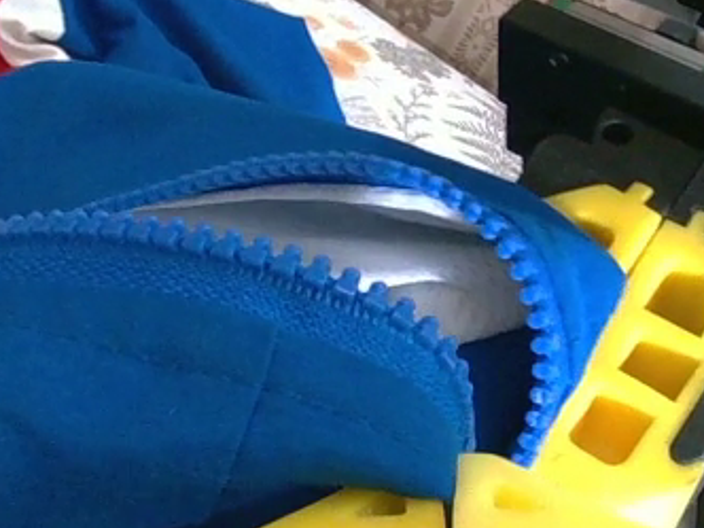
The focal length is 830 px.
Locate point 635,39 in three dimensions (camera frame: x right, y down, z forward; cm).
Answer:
(5.5, -4.4, 15.3)

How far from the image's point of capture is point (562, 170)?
0.471 ft

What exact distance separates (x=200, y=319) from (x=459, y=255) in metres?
0.039

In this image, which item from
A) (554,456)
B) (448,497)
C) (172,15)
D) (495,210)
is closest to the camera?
(448,497)

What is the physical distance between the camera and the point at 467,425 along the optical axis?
0.306 feet

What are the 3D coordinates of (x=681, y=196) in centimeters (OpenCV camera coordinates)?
(5.5, -1.1, 13.3)

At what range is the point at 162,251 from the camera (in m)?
0.091

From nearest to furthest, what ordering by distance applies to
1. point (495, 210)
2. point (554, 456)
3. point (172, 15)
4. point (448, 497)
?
point (448, 497), point (495, 210), point (554, 456), point (172, 15)

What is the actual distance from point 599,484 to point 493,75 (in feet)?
2.155

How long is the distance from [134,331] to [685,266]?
86 millimetres

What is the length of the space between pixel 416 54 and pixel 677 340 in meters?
0.588

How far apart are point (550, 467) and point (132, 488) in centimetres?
6.5

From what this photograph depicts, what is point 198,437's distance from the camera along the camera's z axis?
0.088 m

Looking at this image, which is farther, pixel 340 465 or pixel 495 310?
pixel 495 310

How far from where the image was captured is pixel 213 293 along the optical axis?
9.0 cm

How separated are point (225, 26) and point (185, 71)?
35 millimetres

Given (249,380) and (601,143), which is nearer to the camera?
(249,380)

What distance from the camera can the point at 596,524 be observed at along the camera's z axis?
0.075m

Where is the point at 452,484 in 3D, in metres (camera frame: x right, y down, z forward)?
(0.010, 0.022, 0.083)

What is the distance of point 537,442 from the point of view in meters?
0.113

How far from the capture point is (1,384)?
0.091m

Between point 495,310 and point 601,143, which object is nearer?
point 495,310

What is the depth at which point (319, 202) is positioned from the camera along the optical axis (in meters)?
0.114
